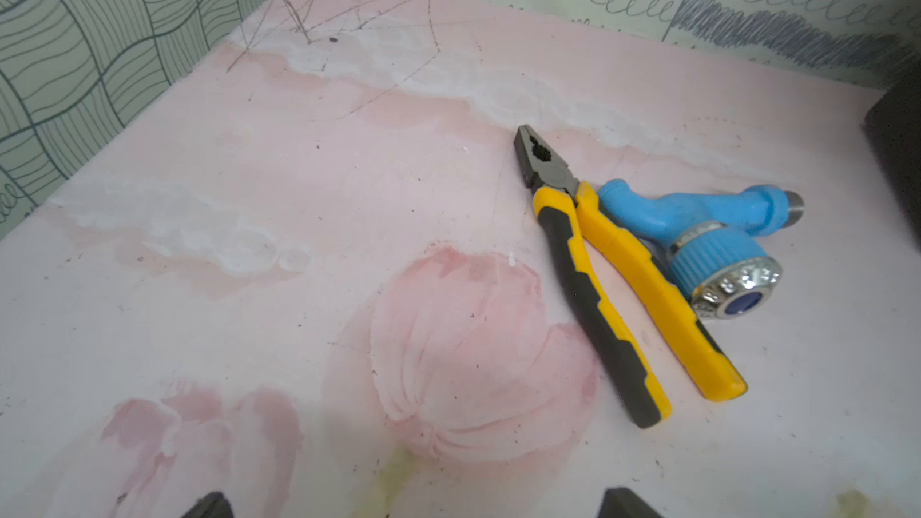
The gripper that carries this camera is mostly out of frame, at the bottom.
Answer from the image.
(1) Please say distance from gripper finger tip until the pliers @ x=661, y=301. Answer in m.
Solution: 0.154
